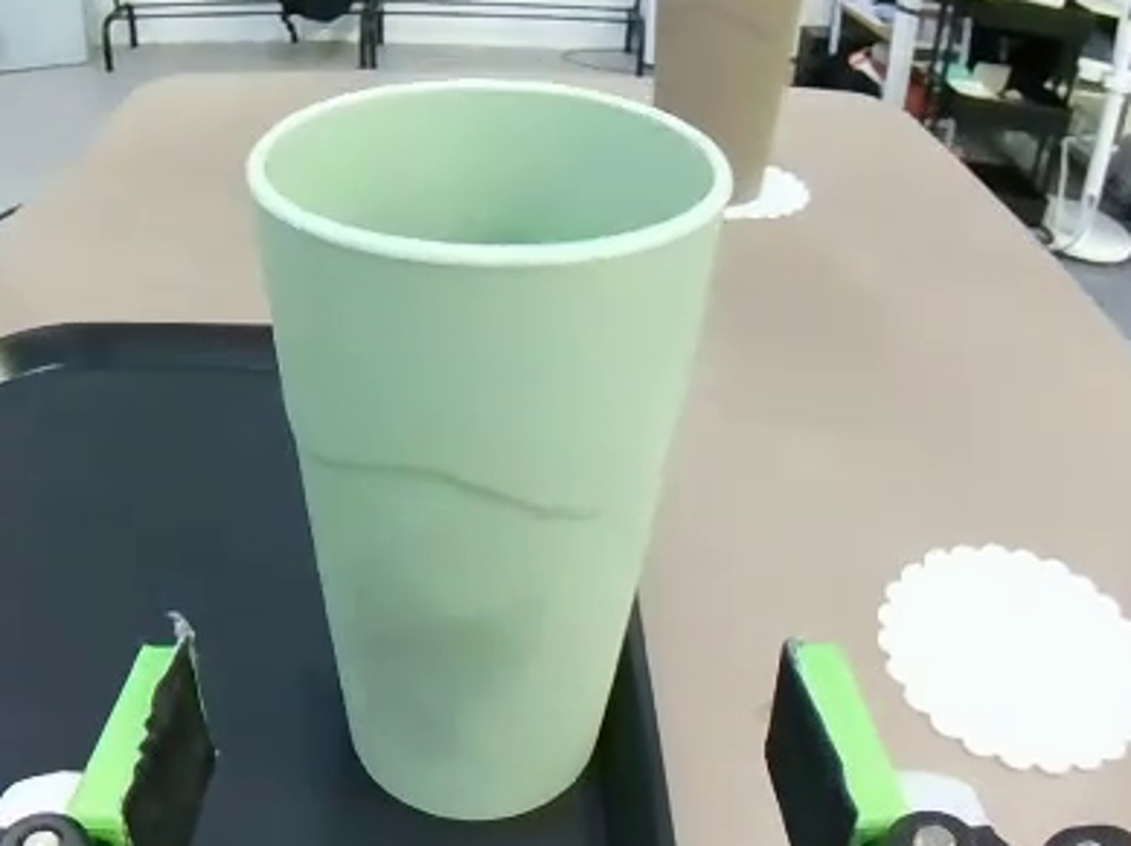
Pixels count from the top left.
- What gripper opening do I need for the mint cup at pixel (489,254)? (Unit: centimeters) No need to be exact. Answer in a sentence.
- Measured across, the mint cup at pixel (489,254) comes to 7 cm.
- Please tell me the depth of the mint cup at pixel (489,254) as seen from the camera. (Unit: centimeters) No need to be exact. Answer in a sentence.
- The camera sees the mint cup at pixel (489,254) at a depth of 15 cm.
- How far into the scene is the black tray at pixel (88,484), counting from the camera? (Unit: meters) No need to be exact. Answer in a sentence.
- Relative to the camera, the black tray at pixel (88,484) sits at a depth of 0.35 m.
